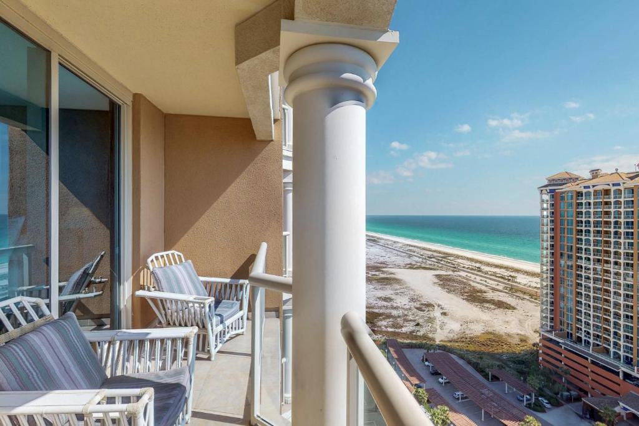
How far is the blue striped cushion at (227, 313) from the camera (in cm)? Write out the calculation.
Edges: (214, 310), (239, 310)
Real size ≈ 23.6 cm
Size in the image = 239 − 214 = 25 px
Focal length ≈ 300 px
Distance = focal length × real size / size in the image = 300 × 23.6 / 25 = 283.2 cm
